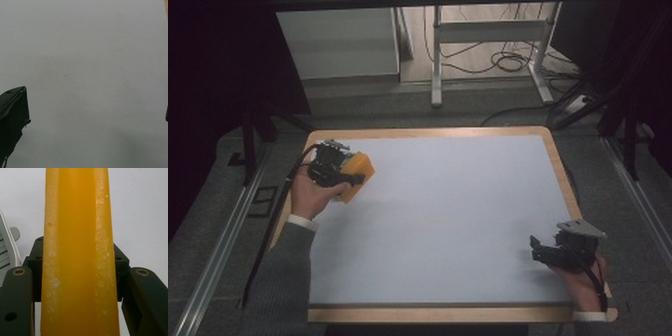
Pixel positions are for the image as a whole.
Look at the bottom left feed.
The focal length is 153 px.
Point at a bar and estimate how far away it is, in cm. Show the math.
Pixel: (78, 206)
Edge pixels: (43, 252), (113, 252)
Size in the image = 113 − 43 = 70 px
Actual size ≈ 3.4 cm
Depth = focal length × actual size / size in the image = 153 × 3.4 / 70 = 7.4 cm
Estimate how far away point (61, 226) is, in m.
0.076
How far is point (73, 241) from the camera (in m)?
0.074
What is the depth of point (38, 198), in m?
0.259
